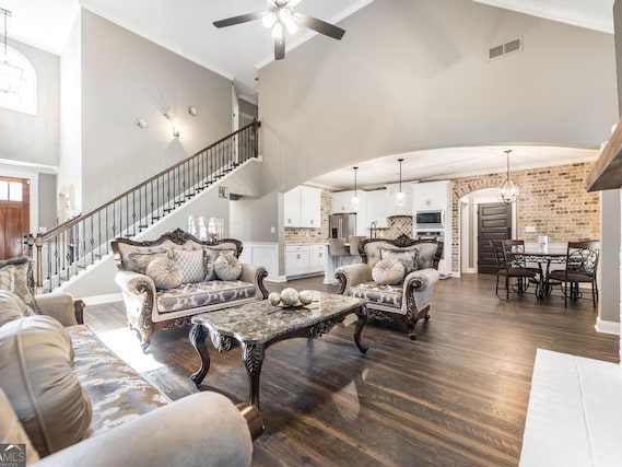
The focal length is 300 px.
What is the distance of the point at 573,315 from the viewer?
3873mm

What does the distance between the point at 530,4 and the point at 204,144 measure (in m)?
6.34

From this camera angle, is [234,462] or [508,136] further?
[508,136]

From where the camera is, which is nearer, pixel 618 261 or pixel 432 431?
pixel 432 431

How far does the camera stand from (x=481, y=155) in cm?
541

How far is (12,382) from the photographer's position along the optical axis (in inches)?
25.8

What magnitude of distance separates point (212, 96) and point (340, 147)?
3.82 meters

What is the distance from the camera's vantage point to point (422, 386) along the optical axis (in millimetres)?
2098

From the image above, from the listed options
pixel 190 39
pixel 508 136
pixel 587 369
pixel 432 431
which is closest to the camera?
pixel 432 431

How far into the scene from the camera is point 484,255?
7.87 meters

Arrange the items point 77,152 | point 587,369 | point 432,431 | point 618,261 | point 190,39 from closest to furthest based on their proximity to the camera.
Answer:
point 432,431
point 587,369
point 618,261
point 77,152
point 190,39

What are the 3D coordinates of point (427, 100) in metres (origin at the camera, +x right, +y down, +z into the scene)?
(1.81, -2.06, 4.60)

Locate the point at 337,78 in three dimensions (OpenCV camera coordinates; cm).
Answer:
(50, -298, 568)

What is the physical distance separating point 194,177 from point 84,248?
2608 mm

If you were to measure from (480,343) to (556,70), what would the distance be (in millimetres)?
3468

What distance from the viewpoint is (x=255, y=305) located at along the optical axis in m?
2.49

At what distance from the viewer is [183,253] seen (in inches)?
141

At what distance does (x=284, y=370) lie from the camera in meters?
2.34

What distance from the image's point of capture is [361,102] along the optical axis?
210 inches

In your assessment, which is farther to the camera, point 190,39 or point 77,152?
point 190,39

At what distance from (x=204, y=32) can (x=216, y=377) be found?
6685 mm

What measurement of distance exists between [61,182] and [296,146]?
5.07m

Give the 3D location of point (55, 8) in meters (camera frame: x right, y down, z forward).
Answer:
(-4.51, -3.96, 5.12)
